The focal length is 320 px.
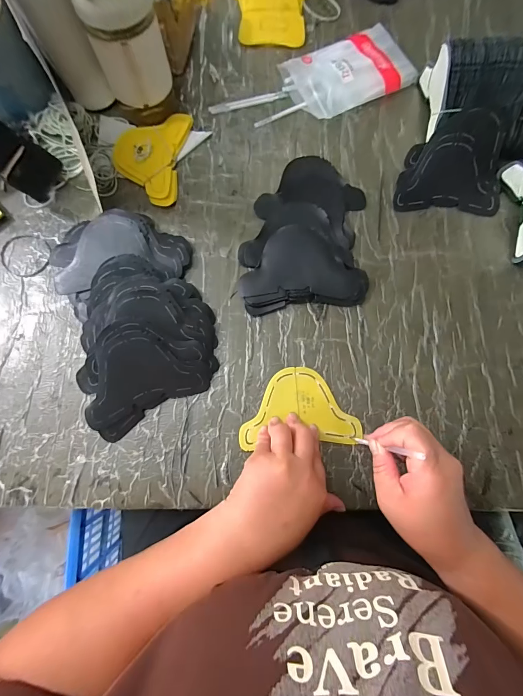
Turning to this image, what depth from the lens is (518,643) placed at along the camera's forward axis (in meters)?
0.235

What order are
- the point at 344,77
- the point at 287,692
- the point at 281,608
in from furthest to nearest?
the point at 344,77
the point at 281,608
the point at 287,692

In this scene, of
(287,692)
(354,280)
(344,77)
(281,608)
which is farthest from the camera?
(344,77)

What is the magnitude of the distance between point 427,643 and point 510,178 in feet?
1.677

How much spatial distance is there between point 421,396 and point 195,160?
0.423 meters

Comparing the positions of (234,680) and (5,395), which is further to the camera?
(5,395)

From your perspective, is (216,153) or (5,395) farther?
(216,153)

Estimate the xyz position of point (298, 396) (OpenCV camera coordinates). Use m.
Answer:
(0.043, 0.056, 0.364)

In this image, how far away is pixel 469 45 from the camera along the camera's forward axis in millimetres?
360

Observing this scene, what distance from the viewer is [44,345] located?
0.379 meters

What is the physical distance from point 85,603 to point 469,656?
275 mm

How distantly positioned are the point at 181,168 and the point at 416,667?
0.531 metres

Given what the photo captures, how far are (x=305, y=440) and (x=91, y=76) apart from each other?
0.515m

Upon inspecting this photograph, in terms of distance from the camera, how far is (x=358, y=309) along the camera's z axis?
392 millimetres

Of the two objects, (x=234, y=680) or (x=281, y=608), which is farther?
(x=281, y=608)

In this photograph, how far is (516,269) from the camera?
0.400 meters

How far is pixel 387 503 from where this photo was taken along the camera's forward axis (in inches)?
10.89

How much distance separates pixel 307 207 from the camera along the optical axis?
40.1cm

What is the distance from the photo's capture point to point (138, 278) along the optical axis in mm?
361

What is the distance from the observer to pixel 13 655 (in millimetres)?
234

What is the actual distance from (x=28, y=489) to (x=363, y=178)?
55.2cm

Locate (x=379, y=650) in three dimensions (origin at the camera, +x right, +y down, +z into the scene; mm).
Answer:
(72, 186, 193)

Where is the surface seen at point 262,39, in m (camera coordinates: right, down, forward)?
(0.002, -0.461, 0.471)
